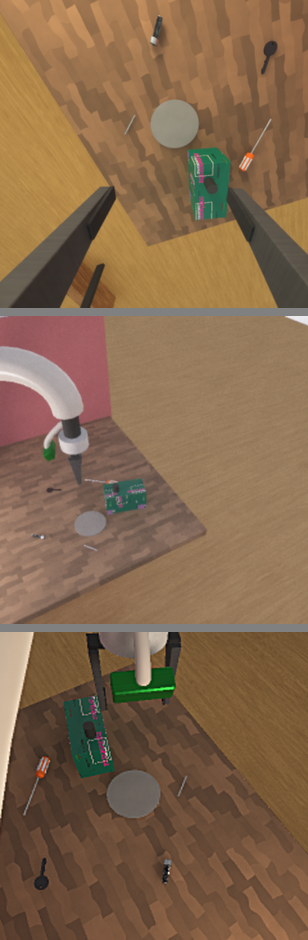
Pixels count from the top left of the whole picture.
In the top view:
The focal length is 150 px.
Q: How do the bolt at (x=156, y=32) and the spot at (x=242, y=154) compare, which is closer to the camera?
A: The bolt at (x=156, y=32).
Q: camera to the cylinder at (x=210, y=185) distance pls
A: About 25.1 centimeters.
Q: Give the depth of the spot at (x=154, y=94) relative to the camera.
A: About 30.2 centimeters.
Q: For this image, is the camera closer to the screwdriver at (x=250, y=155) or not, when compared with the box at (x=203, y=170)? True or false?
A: False.
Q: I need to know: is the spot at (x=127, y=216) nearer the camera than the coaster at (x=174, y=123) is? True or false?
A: False.
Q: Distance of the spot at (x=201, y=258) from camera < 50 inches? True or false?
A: False.
